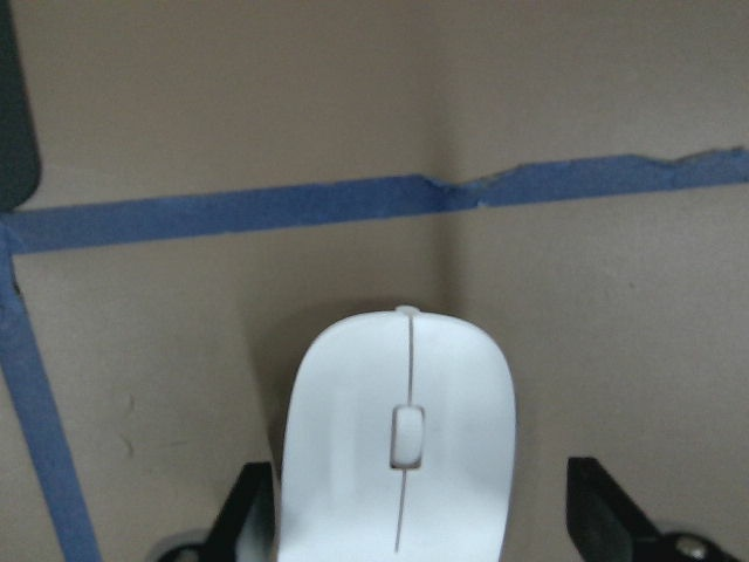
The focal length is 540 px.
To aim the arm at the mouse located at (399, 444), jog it 7 millimeters to the left and 23 millimeters up.
